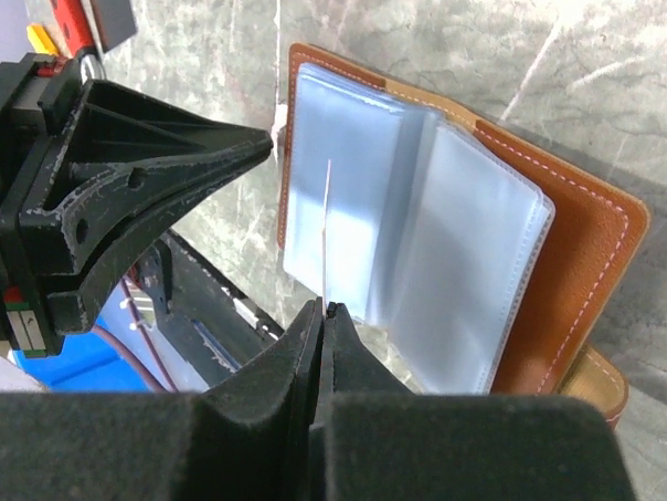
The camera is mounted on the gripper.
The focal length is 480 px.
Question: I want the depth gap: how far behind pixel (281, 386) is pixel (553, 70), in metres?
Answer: I'd say 0.05 m.

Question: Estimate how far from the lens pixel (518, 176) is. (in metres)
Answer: Maybe 0.13 m.

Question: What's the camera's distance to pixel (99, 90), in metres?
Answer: Depth: 0.20 m.

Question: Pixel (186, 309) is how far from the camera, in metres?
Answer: Roughly 0.41 m.

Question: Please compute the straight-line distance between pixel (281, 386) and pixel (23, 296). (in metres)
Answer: Looks like 0.11 m.

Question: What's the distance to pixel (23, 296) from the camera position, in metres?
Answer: About 0.15 m.

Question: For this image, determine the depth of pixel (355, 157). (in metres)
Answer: Somewhere near 0.18 m.

